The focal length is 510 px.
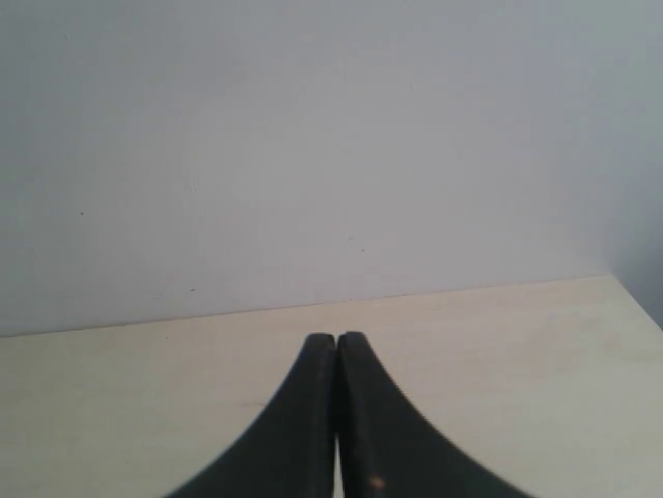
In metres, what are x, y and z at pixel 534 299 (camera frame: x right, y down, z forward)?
(0.266, 0.092, 0.671)

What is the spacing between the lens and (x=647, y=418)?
0.517 m

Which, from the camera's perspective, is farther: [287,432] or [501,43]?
[501,43]

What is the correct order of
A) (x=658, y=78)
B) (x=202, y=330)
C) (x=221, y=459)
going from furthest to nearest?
(x=202, y=330), (x=658, y=78), (x=221, y=459)

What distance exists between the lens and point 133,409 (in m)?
0.553

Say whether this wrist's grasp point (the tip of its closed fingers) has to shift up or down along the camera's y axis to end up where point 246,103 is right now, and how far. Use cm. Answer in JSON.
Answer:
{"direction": "up", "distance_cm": 16.2}

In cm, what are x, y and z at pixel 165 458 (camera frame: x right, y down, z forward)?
(-16.1, 22.3, 50.3)

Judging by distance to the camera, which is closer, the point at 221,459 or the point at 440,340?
the point at 221,459

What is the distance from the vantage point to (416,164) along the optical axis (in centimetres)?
58.0

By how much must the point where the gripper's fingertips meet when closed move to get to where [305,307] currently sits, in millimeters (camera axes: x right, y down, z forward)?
(-35, 71, 559)

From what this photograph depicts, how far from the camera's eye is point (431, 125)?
55.5 centimetres

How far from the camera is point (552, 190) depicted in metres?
0.620

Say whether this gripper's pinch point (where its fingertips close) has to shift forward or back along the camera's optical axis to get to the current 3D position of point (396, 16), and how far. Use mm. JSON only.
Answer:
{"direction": "forward", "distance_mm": 367}

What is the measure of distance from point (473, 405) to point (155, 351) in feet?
1.227

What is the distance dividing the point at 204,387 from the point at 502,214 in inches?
16.07

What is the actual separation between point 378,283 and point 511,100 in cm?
27.8

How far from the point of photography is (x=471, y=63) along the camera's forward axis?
521 millimetres

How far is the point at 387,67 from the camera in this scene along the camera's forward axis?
515 millimetres

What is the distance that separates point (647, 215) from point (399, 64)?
393mm

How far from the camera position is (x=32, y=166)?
538 mm

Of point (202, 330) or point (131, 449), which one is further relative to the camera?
point (202, 330)

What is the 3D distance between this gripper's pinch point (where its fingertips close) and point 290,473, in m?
0.056

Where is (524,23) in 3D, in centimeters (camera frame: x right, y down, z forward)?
(19.0, -20.1, 50.4)

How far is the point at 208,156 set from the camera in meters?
0.550

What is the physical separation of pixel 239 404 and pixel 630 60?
548mm

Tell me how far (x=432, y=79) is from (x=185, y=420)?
0.437 m

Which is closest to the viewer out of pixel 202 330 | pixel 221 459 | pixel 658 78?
pixel 221 459
